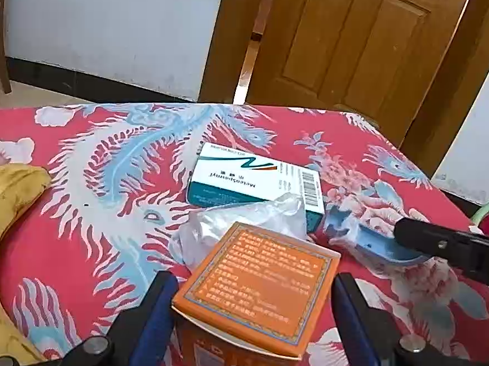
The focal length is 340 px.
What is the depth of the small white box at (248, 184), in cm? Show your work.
Physical span: about 8.9 cm
Endpoints: (193, 171), (323, 203)
Apparent span = sqrt((323 - 193)^2 + (203 - 171)^2) = 134 px
Depth = focal length * physical span / apparent span = 340 * 8.9 / 134 = 22.6 cm
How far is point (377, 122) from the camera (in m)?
1.47
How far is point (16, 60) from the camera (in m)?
1.28
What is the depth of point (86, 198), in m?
0.20
